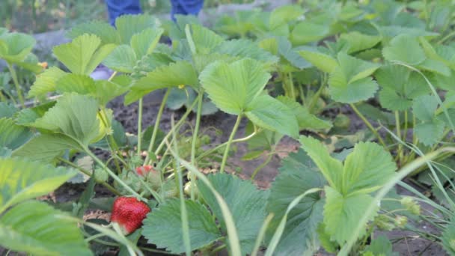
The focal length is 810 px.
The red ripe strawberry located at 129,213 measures 0.03 m across.
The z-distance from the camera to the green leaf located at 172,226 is 0.65 m.
